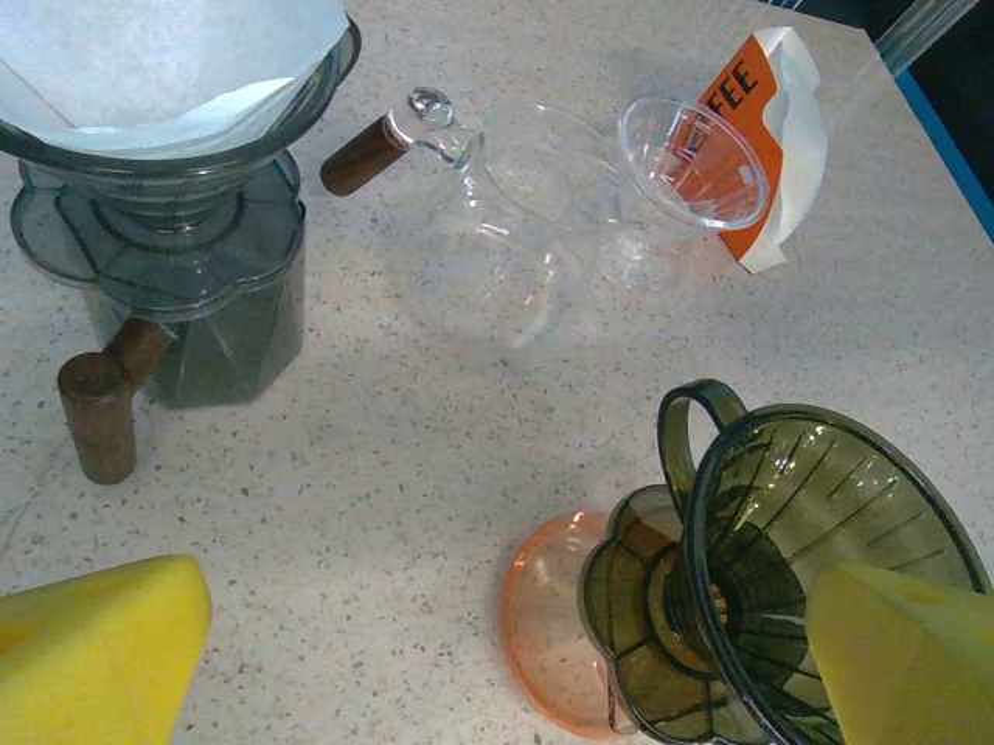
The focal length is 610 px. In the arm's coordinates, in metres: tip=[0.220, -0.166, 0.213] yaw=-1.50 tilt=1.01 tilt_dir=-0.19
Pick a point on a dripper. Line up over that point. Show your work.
Dripper: pixel (777, 530)
Spot straight below the gripper: (332, 654)
Error right in the picture ≈ 0.134 m
Error up in the picture ≈ 0.038 m
Picture right, in the arm's axes = (cos(yaw), sin(yaw)) = (cos(-1.50), sin(-1.50)) = (0.071, -0.997)
Picture up, in the arm's axes = (-sin(yaw), cos(yaw)) = (0.997, 0.071)
Move = error right × picture right + error up × picture up = 0.134 × (0.071, -0.997) + 0.038 × (0.997, 0.071) = (0.047, -0.131) m
New position = tip + move = (0.220, -0.166) + (0.047, -0.131) = (0.267, -0.297) m
Length of the move = √(0.047² + (-0.131)²) = 0.139 m
Already lined up (within 0.02 m)? 0.139 ≥ 0.02, so no
